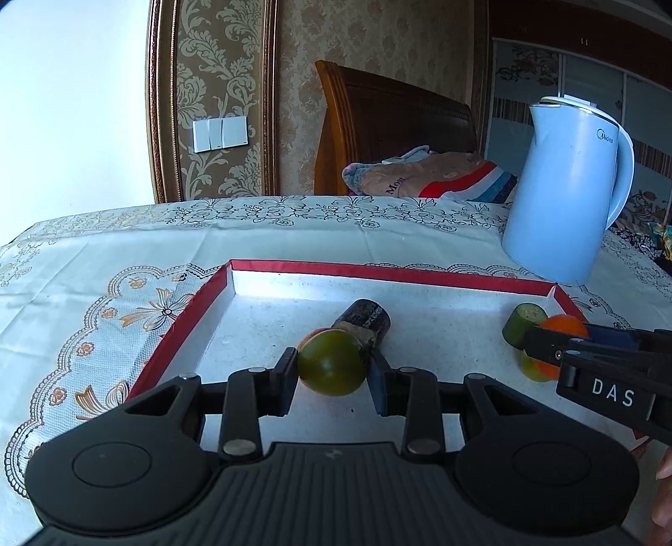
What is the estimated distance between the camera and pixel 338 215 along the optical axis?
46.8 centimetres

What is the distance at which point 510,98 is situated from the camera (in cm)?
265.5

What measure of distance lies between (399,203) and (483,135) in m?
3.094

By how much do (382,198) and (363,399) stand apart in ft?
1.446

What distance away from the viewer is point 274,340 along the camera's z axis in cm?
23.0

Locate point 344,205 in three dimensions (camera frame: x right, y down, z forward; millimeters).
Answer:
(20, -122, 510)

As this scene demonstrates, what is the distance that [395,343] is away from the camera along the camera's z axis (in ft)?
0.763

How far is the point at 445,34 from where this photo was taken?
5.209ft

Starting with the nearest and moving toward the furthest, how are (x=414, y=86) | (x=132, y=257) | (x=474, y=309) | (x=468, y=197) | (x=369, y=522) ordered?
1. (x=369, y=522)
2. (x=474, y=309)
3. (x=132, y=257)
4. (x=468, y=197)
5. (x=414, y=86)

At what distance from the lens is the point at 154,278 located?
0.981 ft

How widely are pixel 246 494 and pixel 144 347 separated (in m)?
0.212

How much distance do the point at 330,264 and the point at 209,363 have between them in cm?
12.7

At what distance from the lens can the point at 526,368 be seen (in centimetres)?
19.0

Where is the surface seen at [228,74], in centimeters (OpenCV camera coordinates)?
(-29.3, -57.6, 71.4)

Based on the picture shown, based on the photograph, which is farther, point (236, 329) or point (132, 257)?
point (132, 257)

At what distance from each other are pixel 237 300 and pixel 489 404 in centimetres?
23.4

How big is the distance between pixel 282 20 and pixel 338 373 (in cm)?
112.8

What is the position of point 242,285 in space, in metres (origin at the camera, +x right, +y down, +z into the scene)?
(-0.080, 0.005, 0.271)

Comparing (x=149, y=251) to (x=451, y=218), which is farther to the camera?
(x=451, y=218)

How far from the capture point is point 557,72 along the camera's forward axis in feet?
6.995

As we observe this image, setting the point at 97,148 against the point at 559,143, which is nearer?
the point at 559,143

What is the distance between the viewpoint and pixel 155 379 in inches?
6.26

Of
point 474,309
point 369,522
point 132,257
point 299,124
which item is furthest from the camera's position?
point 299,124
